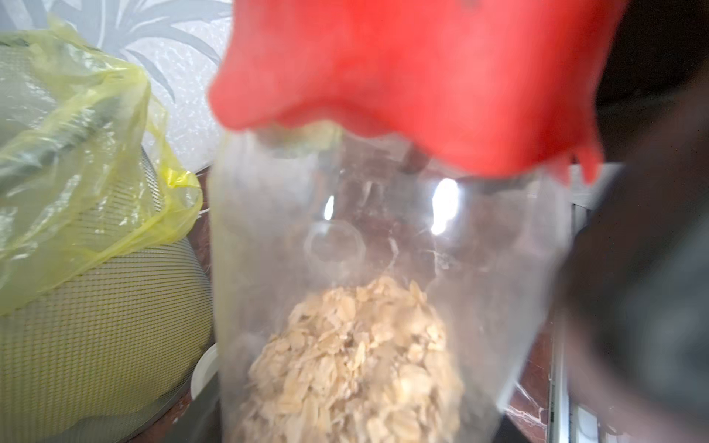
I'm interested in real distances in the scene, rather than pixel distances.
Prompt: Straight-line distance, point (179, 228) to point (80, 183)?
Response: 8.1 cm

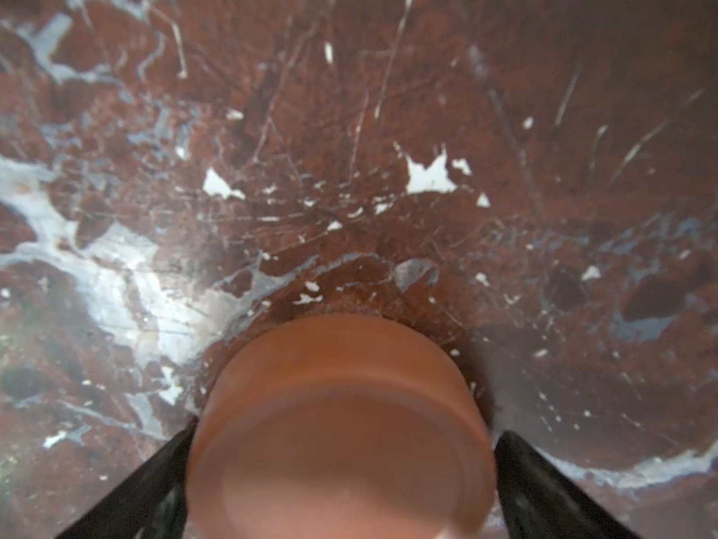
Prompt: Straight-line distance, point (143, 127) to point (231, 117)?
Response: 2.0 cm

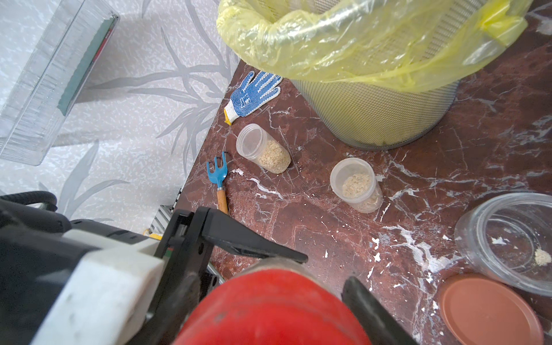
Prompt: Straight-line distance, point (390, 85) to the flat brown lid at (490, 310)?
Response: 28.0 cm

